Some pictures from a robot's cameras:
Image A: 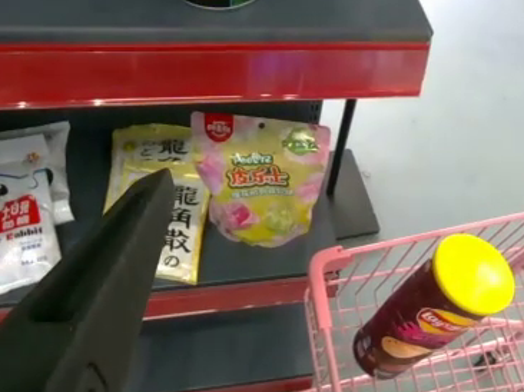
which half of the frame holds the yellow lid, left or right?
right
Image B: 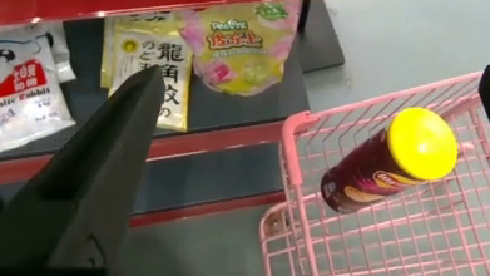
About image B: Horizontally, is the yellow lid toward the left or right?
right
